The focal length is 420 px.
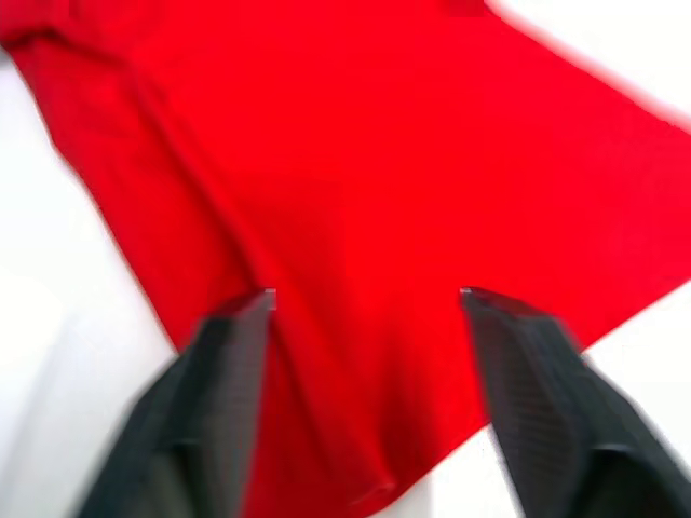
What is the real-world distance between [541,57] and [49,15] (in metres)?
0.289

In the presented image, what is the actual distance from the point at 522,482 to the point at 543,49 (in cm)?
25.6

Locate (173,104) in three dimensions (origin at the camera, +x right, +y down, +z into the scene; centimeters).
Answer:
(-9.0, -7.9, 21.7)

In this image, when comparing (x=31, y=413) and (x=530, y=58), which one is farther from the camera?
(x=530, y=58)

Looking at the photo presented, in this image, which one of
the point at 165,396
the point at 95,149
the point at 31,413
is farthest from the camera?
the point at 95,149

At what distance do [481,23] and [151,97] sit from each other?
200mm

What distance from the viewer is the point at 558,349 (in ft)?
0.220

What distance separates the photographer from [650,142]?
0.201 metres

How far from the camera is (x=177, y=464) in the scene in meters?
0.059

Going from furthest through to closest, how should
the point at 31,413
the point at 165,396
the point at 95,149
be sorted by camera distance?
the point at 95,149, the point at 31,413, the point at 165,396

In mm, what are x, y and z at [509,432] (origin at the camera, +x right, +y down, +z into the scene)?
(29, 31, 75)

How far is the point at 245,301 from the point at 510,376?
55 mm

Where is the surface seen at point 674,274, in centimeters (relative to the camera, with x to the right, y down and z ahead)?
(12.7, 0.7, 16.3)

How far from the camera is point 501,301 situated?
0.282 feet

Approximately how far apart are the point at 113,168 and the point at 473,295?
0.576ft

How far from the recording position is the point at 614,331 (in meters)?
0.152

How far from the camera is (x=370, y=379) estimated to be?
0.411ft

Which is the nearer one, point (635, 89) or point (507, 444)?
point (507, 444)

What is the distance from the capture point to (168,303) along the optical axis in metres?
0.155

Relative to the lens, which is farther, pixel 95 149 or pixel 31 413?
pixel 95 149

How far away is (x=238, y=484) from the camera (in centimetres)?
7.2

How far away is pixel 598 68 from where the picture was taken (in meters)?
0.240

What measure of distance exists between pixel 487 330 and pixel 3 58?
12.76 inches
